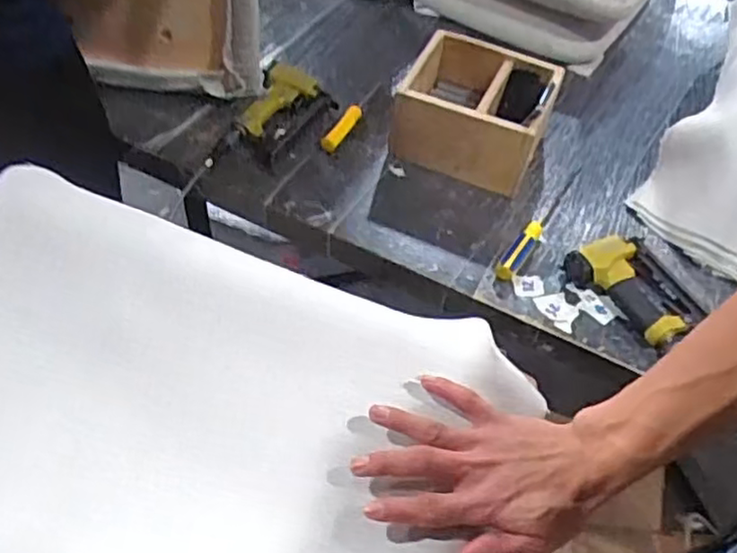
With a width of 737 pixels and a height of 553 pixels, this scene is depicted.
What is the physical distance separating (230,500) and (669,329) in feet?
2.190

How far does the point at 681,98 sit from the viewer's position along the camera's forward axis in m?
1.311

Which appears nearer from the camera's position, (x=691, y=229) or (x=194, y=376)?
(x=194, y=376)

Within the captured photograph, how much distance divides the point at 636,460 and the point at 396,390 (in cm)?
18.6

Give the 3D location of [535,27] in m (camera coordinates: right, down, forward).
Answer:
(0.308, -0.459, 1.282)

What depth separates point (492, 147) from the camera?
1.058 m

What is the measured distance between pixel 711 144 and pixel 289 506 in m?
0.850

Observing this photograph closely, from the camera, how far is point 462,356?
57.9 cm

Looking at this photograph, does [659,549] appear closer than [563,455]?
No

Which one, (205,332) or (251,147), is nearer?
(205,332)

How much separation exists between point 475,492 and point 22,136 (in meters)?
0.929

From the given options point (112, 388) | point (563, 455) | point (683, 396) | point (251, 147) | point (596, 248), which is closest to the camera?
point (683, 396)

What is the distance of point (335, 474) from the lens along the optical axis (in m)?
0.515

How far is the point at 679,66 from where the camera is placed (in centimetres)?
137.1

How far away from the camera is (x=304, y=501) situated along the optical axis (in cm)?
50.6

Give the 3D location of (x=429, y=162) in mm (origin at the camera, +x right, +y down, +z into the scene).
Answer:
(98, -183, 1111)

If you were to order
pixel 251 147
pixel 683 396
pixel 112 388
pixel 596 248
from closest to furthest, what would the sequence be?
pixel 683 396
pixel 112 388
pixel 596 248
pixel 251 147

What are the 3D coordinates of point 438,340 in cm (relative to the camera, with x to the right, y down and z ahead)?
(6.0, 5.5, 59.3)

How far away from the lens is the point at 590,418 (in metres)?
0.483

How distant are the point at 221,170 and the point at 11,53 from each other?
328mm

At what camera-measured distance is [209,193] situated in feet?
3.716

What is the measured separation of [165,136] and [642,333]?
31.22 inches

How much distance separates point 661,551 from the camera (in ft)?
3.992
